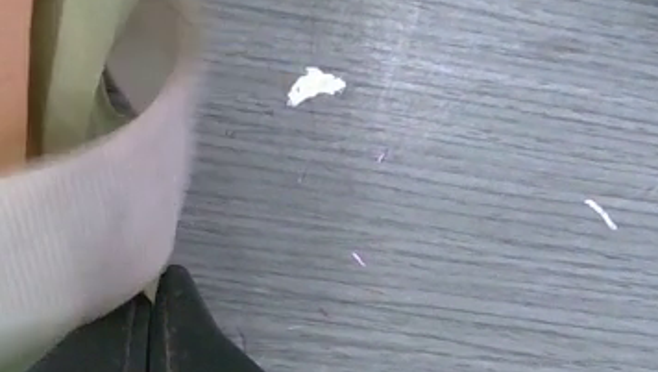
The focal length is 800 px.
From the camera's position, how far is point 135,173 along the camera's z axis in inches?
4.70

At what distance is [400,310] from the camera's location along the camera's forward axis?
0.17 m

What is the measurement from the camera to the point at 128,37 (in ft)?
0.44

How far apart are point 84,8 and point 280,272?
0.233 feet

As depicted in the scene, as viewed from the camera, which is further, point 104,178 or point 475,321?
point 475,321

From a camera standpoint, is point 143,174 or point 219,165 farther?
point 219,165

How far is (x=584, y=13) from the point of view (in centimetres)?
15.4

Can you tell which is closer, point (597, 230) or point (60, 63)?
point (60, 63)

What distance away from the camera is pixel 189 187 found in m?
0.15

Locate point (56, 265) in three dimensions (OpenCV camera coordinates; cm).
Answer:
(-3.9, 1.1, 11.0)

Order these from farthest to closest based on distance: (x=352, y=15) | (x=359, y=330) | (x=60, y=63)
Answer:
(x=359, y=330) > (x=352, y=15) > (x=60, y=63)

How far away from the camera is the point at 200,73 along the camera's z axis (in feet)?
0.45

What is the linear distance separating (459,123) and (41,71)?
8.0cm

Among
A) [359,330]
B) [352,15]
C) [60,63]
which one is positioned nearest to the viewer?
[60,63]

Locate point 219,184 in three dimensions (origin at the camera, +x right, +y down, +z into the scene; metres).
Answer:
(-0.021, 0.000, 0.152)

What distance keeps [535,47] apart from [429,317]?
58 mm

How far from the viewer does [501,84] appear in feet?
0.51

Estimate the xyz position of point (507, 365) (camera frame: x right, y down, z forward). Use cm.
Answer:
(3.7, 3.9, 18.3)

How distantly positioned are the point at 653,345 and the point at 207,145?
0.11 meters

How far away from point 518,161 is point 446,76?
0.077ft

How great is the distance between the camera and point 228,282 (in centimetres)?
16.1

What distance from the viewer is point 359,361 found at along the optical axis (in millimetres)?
175

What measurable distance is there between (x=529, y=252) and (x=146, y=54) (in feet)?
0.29
